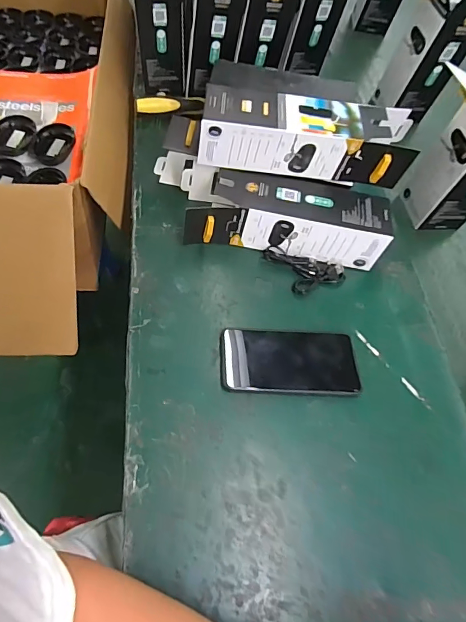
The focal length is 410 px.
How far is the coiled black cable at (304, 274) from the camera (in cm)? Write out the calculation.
Opposite edges: (263, 257), (344, 278)
True size across the view ≈ 11.5 cm
Size in the image = √((344 − 263)² + (278 − 257)²) = 84 px
Distance from the camera = focal length × true size / size in the image = 410 × 11.5 / 84 = 56.1 cm
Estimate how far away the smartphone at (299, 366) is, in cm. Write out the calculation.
Opposite edges: (220, 359), (356, 365)
True size across the view ≈ 16.3 cm
Size in the image = √((356 − 220)² + (365 − 359)²) = 136 px
Distance from the camera = focal length × true size / size in the image = 410 × 16.3 / 136 = 49.1 cm
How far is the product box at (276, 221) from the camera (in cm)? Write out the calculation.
Opposite edges: (188, 208), (392, 240)
True size across the view ≈ 28.7 cm
Size in the image = √((392 − 188)² + (240 − 208)²) = 206 px
Distance from the camera = focal length × true size / size in the image = 410 × 28.7 / 206 = 57.1 cm
